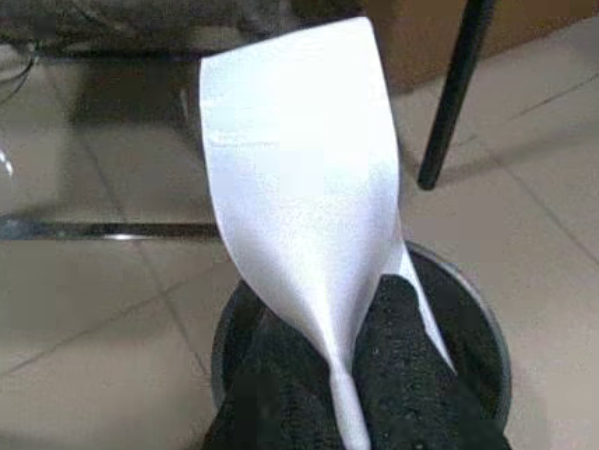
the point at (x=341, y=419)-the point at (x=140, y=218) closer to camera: the point at (x=341, y=419)
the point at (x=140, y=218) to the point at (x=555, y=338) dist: 59.0 cm
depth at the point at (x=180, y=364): 71.3 cm
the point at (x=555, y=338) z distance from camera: 74.7 cm
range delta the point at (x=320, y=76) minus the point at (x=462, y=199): -76.4 cm
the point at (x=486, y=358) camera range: 48.6 cm
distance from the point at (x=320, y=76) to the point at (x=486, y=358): 45.3 cm
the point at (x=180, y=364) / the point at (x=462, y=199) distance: 46.5 cm
